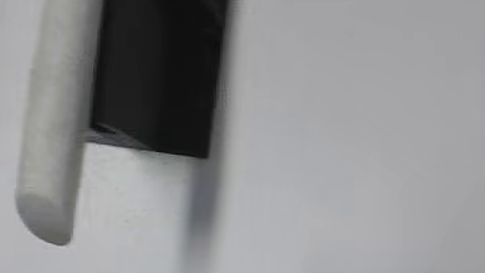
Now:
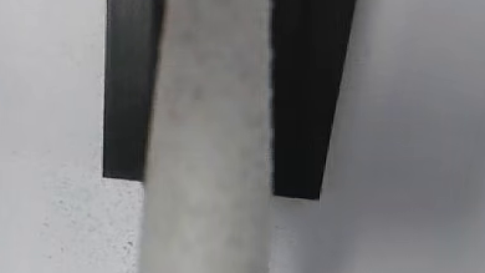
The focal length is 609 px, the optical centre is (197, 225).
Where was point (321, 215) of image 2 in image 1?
[209, 169]
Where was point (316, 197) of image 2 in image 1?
[205, 157]
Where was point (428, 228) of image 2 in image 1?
[277, 180]
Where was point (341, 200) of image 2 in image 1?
[221, 159]
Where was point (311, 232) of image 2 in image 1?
[203, 181]
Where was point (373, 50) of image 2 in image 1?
[234, 66]
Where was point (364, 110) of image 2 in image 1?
[232, 101]
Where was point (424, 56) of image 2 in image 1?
[263, 70]
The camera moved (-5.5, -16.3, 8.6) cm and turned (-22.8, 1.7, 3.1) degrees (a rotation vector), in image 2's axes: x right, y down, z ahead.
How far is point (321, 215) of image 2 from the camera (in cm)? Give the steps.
In image 1: (209, 169)
Lens distortion: small
Corrected for the turn = (209, 169) rotated by (22.8, -1.7, -3.1) degrees = (180, -100)
Disparity in y = -100 - 215 = -315 px
Pixels from centre = -100 - 225 = -325 px
Depth = (focal length * move down - pixels from centre * move ahead) / disparity = (609 * (-16.3) - (-325) * 8.6) / (-315) = (-9926.7 - (-2795)) / (-315) = -7131.7 / (-315) = 22.6 cm
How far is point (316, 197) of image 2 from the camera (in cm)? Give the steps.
In image 1: (205, 157)
Lens distortion: small
Corrected for the turn = (205, 157) rotated by (22.8, -1.7, -3.1) degrees = (175, -115)
Disparity in y = -115 - 197 = -312 px
Pixels from centre = -115 - 225 = -340 px
Depth = (focal length * move down - pixels from centre * move ahead) / disparity = (609 * (-16.3) - (-340) * 8.6) / (-312) = (-9926.7 - (-2924)) / (-312) = -7002.7 / (-312) = 22.4 cm
